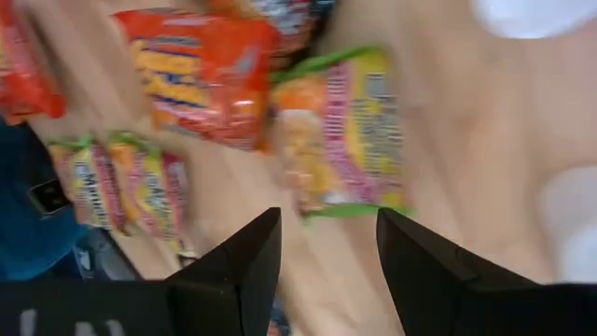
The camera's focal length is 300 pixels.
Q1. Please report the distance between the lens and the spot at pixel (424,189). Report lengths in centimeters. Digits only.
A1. 28

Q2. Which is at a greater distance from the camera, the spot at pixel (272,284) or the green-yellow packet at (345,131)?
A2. green-yellow packet at (345,131)

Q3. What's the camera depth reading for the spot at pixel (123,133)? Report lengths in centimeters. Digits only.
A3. 36

